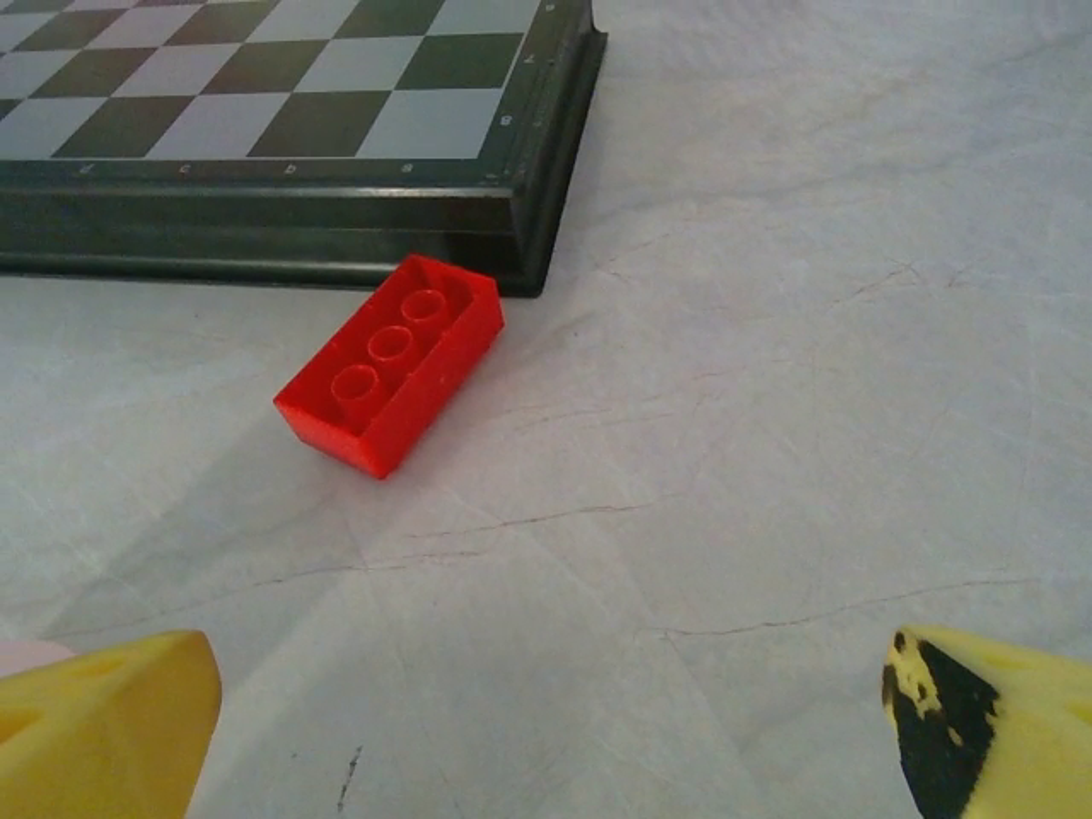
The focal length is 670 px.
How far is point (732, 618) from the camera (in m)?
0.154
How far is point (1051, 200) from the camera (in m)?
0.222
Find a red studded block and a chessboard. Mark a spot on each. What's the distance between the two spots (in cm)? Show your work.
Red studded block: at (393, 360), depth ≈ 17.8 cm
Chessboard: at (290, 121), depth ≈ 23.1 cm
Gap across the image ≈ 9.9 cm
Depth gap = 23.1 − 17.8 = 5.3 cm
Distance = √(gap across the image² + depth gap²) = √(9.9² + 5.3²) = 11.2 cm
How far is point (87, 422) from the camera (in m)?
0.214
